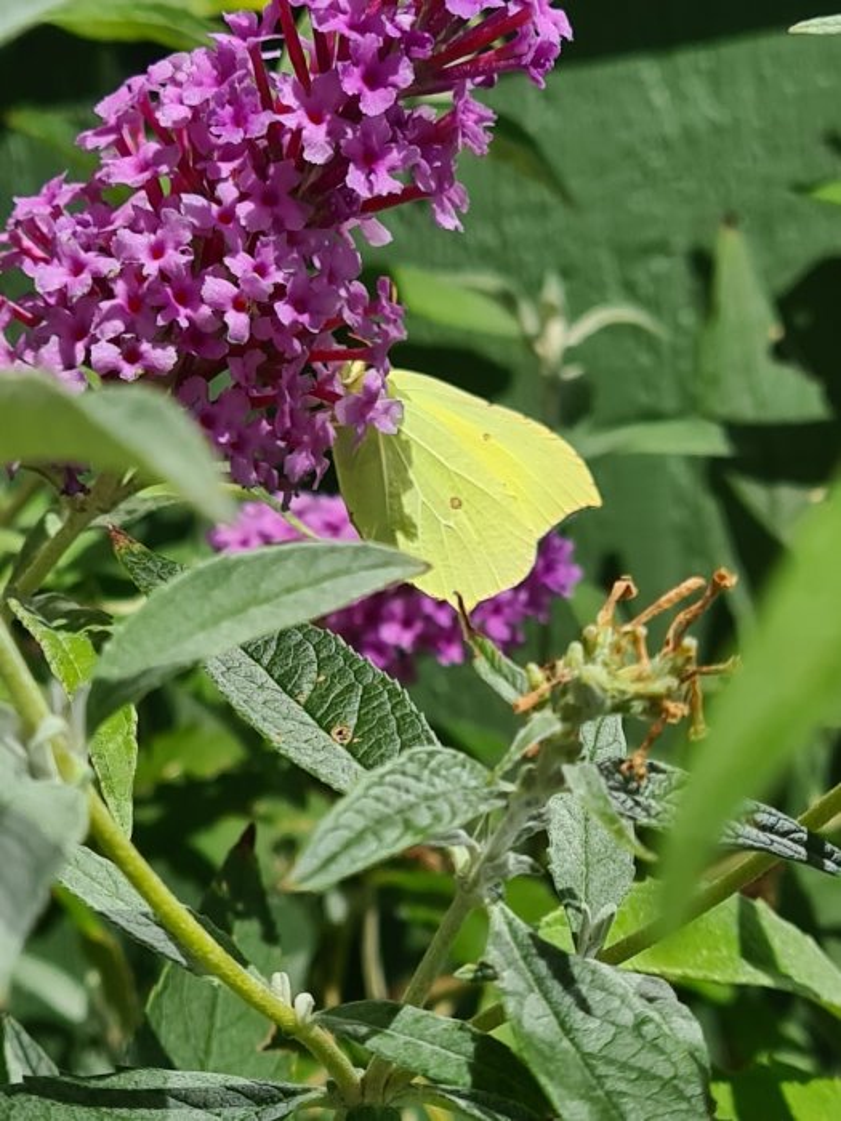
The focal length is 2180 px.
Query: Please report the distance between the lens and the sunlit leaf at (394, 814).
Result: 29.6 centimetres
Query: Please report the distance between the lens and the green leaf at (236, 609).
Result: 29.7 centimetres
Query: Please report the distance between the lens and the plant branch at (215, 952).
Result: 31.8 centimetres
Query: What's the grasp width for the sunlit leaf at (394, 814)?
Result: 1.2 centimetres
